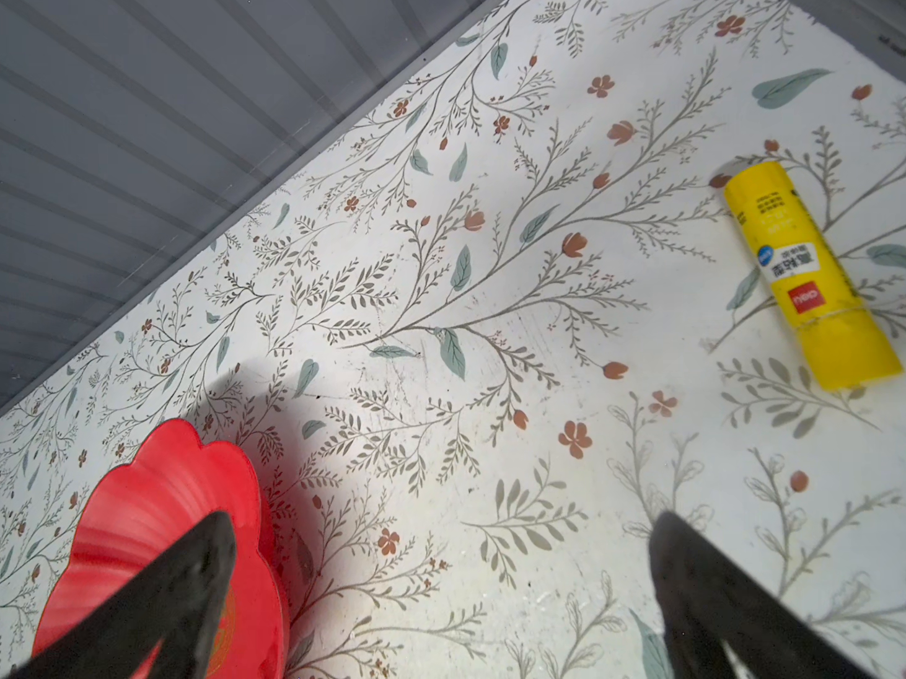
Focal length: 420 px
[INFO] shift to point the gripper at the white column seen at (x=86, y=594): not in the image
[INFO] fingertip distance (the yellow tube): 178mm
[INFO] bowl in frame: yes
